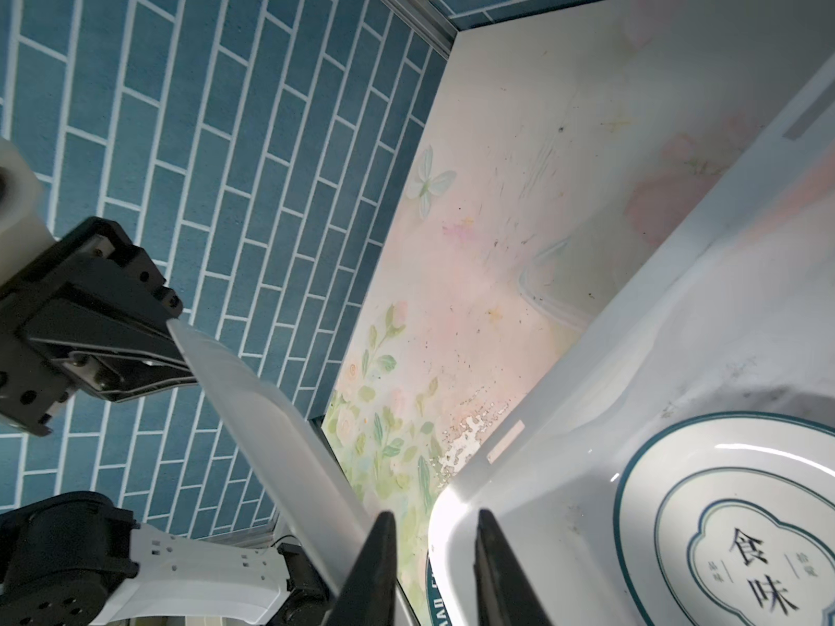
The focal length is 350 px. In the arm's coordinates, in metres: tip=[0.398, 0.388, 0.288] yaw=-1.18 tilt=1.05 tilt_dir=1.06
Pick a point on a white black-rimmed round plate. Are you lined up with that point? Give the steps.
White black-rimmed round plate: pixel (770, 514)
Spot straight below the gripper: (680, 467)
Offset right in the picture: about 0.045 m
Offset up in the picture: about -0.025 m
Picture right, in the arm's axes = (cos(yaw), sin(yaw)) = (cos(-1.18), sin(-1.18)) = (0.381, -0.925)
Picture up, in the arm's axes = (-sin(yaw), cos(yaw)) = (0.925, 0.381)
Move = offset right * picture right + offset up * picture up = 0.045 * (0.381, -0.925) + (-0.025) * (0.925, 0.381) = (-0.006, -0.051) m
Target = tip + move = (0.398, 0.388) + (-0.006, -0.051) = (0.392, 0.337) m
Length of the move = sqrt((-0.006)^2 + (-0.051)^2) = 0.051 m
Lined up (within 0.02 m)? 0.051 >= 0.02, so no
